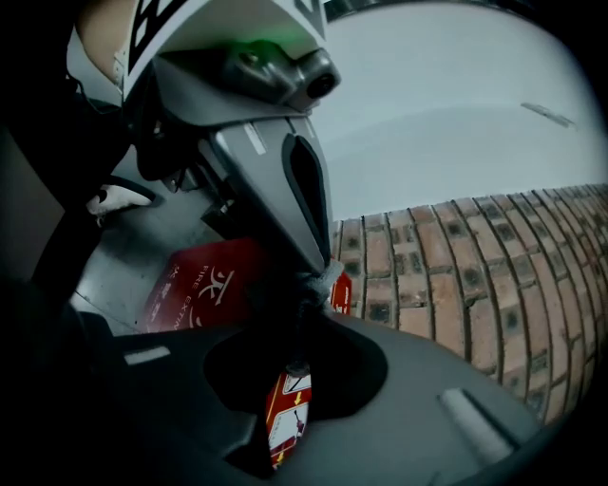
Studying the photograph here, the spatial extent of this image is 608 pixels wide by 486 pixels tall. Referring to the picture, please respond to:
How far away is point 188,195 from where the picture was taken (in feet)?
1.721

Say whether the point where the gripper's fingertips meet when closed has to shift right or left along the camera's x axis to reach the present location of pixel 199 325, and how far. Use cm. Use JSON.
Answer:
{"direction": "left", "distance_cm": 10.2}

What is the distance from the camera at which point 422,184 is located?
0.267 metres

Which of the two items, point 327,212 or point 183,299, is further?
point 183,299

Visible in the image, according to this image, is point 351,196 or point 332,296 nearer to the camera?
point 332,296

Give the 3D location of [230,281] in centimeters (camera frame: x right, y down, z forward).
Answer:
(-7.7, 4.6, 14.2)

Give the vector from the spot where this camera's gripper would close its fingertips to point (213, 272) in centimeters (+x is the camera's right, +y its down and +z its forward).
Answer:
(-11.3, -0.6, 6.8)

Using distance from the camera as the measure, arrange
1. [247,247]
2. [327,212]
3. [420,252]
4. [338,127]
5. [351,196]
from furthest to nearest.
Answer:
[351,196] → [338,127] → [420,252] → [247,247] → [327,212]

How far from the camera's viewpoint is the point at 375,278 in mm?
259

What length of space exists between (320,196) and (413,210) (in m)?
0.322

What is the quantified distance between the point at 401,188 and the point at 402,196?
23mm

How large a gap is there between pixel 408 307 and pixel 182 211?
0.782 meters

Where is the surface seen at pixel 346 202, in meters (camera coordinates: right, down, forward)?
(0.118, -0.095, 0.366)

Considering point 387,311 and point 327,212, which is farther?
point 387,311

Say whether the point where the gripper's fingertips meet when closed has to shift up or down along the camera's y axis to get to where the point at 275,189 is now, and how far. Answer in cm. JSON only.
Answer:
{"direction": "up", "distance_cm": 8.0}

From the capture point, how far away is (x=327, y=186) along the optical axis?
0.398 feet

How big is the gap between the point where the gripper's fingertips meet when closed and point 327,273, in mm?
37

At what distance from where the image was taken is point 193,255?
27.2cm

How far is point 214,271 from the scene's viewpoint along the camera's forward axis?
17.4 centimetres

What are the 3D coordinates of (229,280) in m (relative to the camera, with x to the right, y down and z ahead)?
(-0.079, 0.046, 0.144)

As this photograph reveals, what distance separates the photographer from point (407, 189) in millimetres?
288

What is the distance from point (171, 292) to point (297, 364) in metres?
0.311

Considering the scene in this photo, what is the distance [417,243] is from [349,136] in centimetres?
27.1

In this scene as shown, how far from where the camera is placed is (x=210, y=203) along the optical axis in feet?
2.014

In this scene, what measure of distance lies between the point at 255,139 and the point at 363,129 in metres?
0.301

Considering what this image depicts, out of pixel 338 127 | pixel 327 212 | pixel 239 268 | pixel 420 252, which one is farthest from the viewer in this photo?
pixel 338 127

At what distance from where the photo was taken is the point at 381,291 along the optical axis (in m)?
0.238
